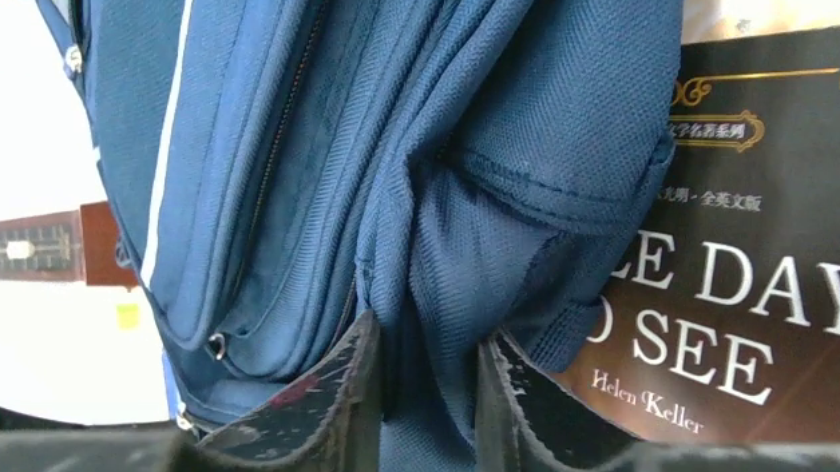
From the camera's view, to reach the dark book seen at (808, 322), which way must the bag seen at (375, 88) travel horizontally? right
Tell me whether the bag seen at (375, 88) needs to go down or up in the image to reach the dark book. down
